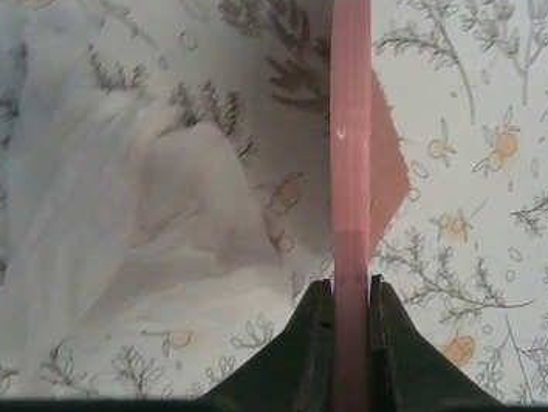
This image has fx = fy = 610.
Using depth, how far is the surface at (387, 357) from the surface at (192, 3)? Use a full sentence.
Answer:
The direct distance between the surface at (387, 357) and the surface at (192, 3) works out to 6.4 inches.
Where along the depth axis is the surface at (198, 378), counting from the camera? Use a full sentence.
Answer:
The estimated depth of the surface at (198, 378) from the camera is 9.8 inches.
In three-dimensional space, how far apart are the surface at (226, 394) and the surface at (493, 25)? Use a full sentence.
Answer:
The Euclidean distance from the surface at (226, 394) to the surface at (493, 25) measures 9.4 inches.
Between the surface at (198, 378) and the surface at (409, 158), how far is it? Use a full sentence.
Answer:
The distance from the surface at (409, 158) to the surface at (198, 378) is 5.0 inches.
hey which is further back, the surface at (226, 394) or the surface at (493, 25)
Use a full sentence.
Answer:
When the surface at (226, 394) and the surface at (493, 25) are compared by camera distance, the farther is the surface at (493, 25).
The surface at (409, 158) is how far from the camera? Answer in a sentence.
Answer:
The distance between the camera and the surface at (409, 158) comes out to 10.4 inches.
Depth estimate for the surface at (192, 3), please. Use a full sentence.
Answer:
The estimated depth of the surface at (192, 3) from the camera is 8.6 inches.
